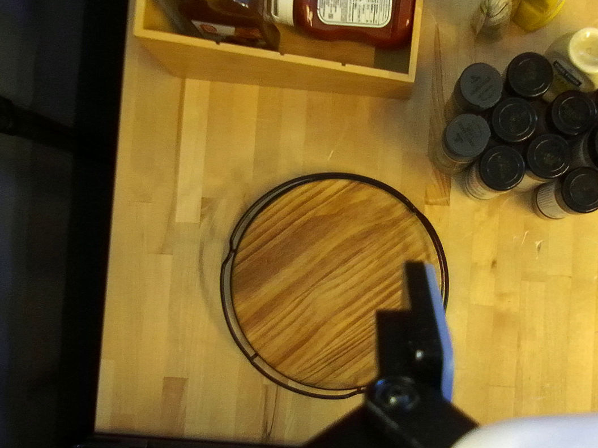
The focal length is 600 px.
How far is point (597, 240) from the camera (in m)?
0.667
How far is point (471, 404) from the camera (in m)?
0.666
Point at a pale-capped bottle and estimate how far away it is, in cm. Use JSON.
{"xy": [584, 57], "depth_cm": 53.7}
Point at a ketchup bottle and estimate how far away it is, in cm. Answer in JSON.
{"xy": [364, 5], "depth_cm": 61.7}
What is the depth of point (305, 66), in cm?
59.7
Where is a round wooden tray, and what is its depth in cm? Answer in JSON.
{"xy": [324, 275], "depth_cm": 64.7}
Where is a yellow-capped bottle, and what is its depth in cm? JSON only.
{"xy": [222, 9], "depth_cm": 54.1}
